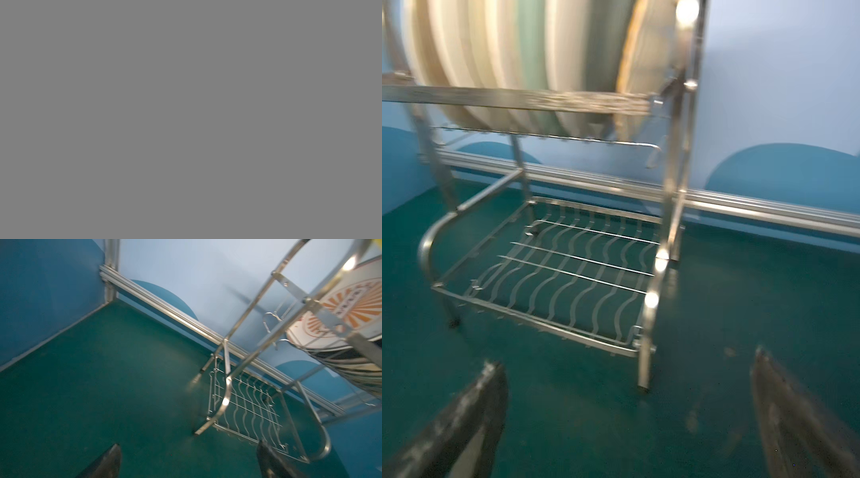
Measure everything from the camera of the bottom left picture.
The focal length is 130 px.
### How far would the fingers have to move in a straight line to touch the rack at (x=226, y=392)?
Close to 7.2 in.

